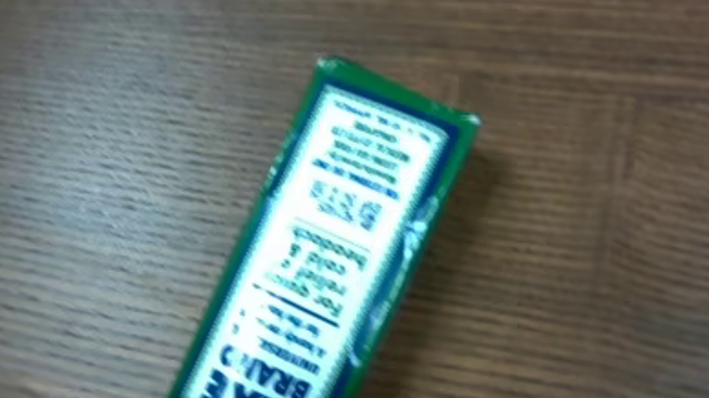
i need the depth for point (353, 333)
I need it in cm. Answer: Roughly 9.8 cm.
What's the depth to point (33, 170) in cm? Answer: Roughly 13.7 cm.
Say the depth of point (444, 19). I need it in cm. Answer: Roughly 14.0 cm.
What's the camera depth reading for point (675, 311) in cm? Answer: Roughly 12.8 cm.
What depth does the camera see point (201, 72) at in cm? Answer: Roughly 14.0 cm.
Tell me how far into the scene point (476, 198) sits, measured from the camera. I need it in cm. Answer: Roughly 13.3 cm.
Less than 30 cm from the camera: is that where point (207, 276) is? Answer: Yes.
